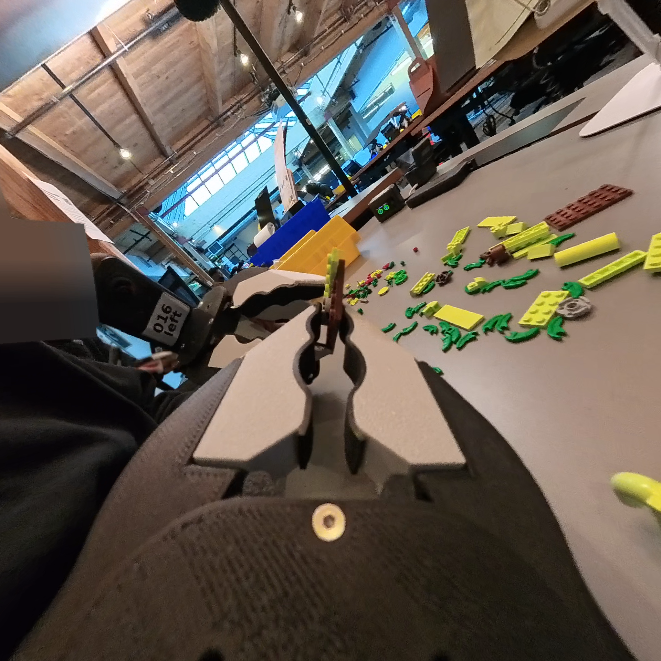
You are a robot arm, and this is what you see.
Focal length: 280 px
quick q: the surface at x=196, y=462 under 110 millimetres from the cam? Yes.
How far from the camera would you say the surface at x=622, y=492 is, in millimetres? 86 millimetres.
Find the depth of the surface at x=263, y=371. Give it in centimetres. 8.9 centimetres.
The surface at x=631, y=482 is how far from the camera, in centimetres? 8.3 centimetres.
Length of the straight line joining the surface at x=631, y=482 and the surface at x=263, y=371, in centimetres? 11.7 centimetres.
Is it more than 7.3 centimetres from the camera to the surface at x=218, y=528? No.
